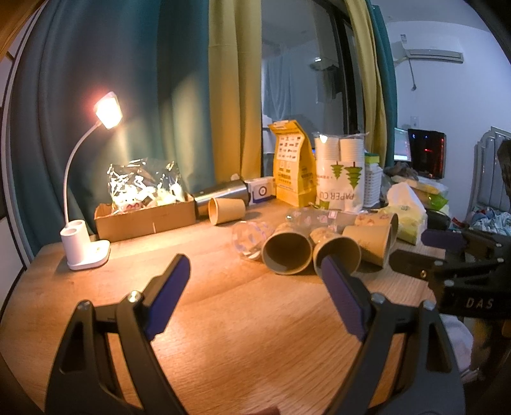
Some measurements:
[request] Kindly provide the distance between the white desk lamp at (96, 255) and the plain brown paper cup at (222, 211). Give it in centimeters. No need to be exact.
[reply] around 31cm
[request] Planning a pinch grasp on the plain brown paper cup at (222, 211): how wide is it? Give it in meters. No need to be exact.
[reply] around 0.06m
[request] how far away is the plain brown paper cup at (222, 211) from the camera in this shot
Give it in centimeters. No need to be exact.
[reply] around 47cm
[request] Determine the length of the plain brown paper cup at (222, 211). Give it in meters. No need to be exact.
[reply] around 0.10m
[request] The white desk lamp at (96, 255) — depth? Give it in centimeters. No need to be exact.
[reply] around 29cm
